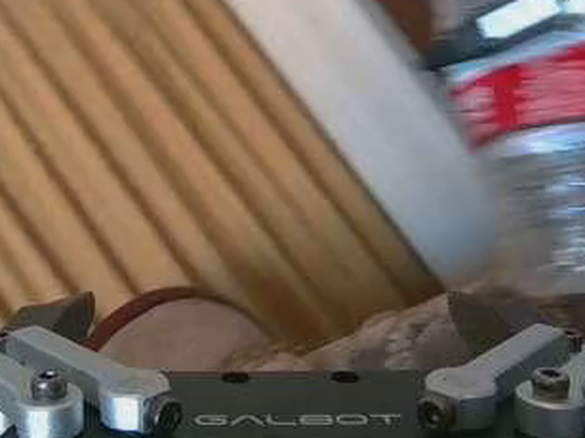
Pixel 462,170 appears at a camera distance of 217.2 cm.
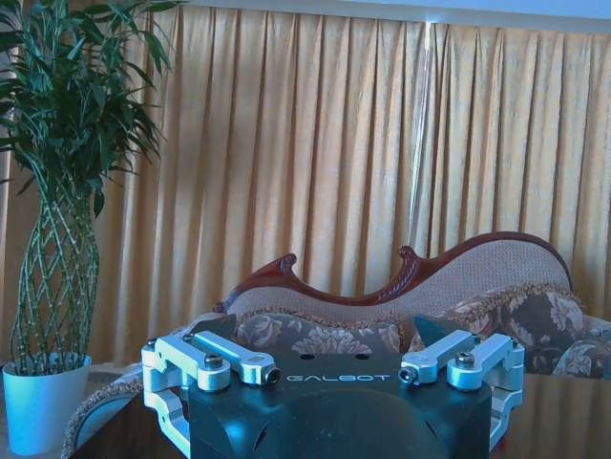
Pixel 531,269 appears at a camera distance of 171.2 cm.
